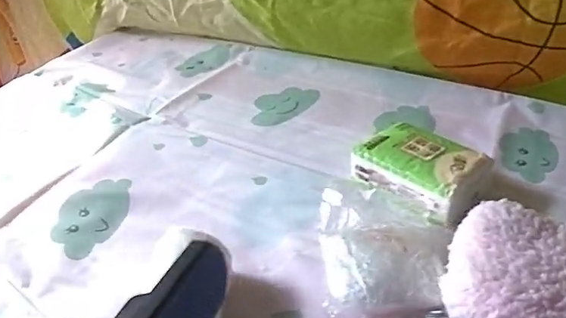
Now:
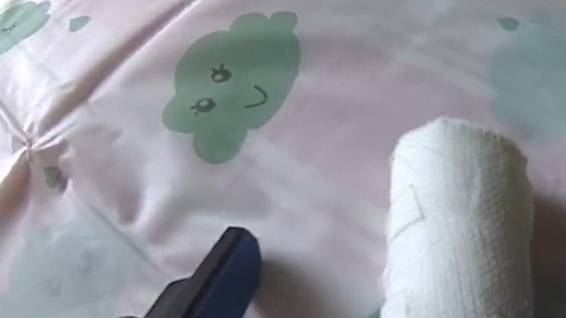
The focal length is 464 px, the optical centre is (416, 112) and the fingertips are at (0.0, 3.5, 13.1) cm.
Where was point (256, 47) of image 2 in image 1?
[106, 198]
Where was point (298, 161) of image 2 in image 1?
[119, 259]
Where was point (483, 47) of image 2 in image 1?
[239, 196]
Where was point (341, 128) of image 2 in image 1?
[145, 242]
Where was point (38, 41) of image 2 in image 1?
out of view
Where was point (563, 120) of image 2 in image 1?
[280, 235]
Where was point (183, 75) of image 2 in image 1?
[63, 212]
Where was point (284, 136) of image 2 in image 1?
[114, 247]
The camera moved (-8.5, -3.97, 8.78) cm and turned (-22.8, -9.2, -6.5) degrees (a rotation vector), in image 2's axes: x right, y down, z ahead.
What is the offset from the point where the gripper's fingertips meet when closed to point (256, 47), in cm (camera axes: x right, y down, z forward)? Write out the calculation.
Same point in image 1: (106, 198)
Lens distortion: too large to triangulate
Depth by eye ≈ 16.4 cm
Right of the camera ≈ -6.0 cm
Down from the camera ≈ -2.4 cm
From the fingertips = (right, down, depth) - fingertips = (-6.0, -2.4, 16.4) - (0.0, 3.5, 13.1) = (-6.0, -5.9, 3.3) cm
Between the fingers? no
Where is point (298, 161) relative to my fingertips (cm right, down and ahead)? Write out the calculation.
Same point in image 1: (119, 259)
Lens distortion: too large to triangulate
Depth by eye ≈ 13.7 cm
Right of the camera = (x - centre x) * depth / focal length = (298 - 416) * 13.7 / 464 = -3.5 cm
Down from the camera = (y - centre y) * depth / focal length = (161 - 112) * 13.7 / 464 = 1.4 cm
From the fingertips = (right, down, depth) - fingertips = (-3.5, 1.4, 13.7) - (0.0, 3.5, 13.1) = (-3.5, -2.1, 0.6) cm
Between the fingers? maybe
